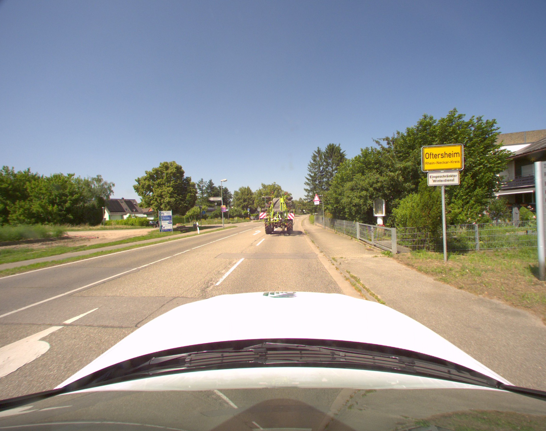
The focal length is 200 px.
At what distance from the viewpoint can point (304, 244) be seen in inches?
427

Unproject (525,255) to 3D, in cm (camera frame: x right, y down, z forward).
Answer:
(721, 118, 592)

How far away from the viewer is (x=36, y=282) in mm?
5032

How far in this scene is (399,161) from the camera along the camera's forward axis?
11710mm

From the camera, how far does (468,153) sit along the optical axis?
10184 millimetres

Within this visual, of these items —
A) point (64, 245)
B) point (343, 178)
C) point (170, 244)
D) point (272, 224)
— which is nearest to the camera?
point (170, 244)

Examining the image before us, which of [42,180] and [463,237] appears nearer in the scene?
[463,237]

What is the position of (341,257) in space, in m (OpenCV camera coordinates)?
(2.25, 1.49, 7.12)

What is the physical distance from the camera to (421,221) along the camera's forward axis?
6.83 m

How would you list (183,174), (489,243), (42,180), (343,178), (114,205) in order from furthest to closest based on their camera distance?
1. (114,205)
2. (42,180)
3. (183,174)
4. (343,178)
5. (489,243)

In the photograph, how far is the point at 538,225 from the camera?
3863 mm

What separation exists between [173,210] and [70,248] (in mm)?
12889

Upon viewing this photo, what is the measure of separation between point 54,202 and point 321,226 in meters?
53.3

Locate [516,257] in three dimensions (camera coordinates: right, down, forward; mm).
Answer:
(6736, 1207, 5741)

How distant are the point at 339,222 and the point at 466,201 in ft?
22.2

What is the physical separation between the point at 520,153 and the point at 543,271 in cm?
2589

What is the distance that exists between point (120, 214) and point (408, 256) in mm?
82037

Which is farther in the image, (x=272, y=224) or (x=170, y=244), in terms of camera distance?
(x=272, y=224)

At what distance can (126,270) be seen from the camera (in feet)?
19.8

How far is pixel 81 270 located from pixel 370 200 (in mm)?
11929

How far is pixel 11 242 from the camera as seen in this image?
15.4m

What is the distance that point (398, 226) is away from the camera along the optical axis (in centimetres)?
863

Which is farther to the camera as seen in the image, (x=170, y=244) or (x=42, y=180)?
(x=42, y=180)
